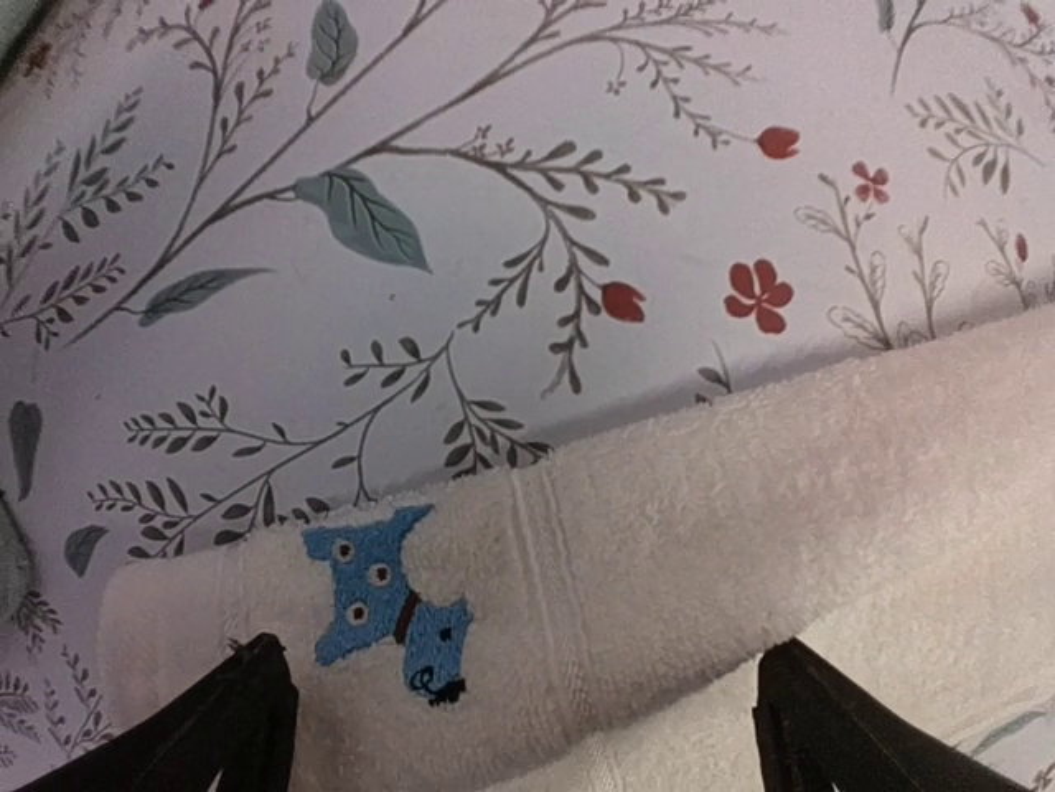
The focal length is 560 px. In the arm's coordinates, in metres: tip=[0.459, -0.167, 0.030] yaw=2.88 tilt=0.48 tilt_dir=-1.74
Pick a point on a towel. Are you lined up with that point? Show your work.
Towel: at (470, 626)
Spot straight below the gripper: (526, 656)
Gap right in the image ≈ -0.011 m
Gap up in the image ≈ 0.005 m
Image right, in the arm's axes = (cos(yaw), sin(yaw)) = (cos(2.88), sin(2.88)) = (-0.966, 0.259)
Image up, in the arm's axes = (-sin(yaw), cos(yaw)) = (-0.259, -0.966)
Move = gap right × image right + gap up × image up = -0.011 × (-0.966, 0.259) + 0.005 × (-0.259, -0.966) = (0.009, -0.008) m
Goal = tip + move = (0.459, -0.167) + (0.009, -0.008) = (0.468, -0.175) m
Distance to move = √(0.009² + (-0.008)²) = 0.012 m
Lined up (within 0.02 m)? 0.012 < 0.02, so yes
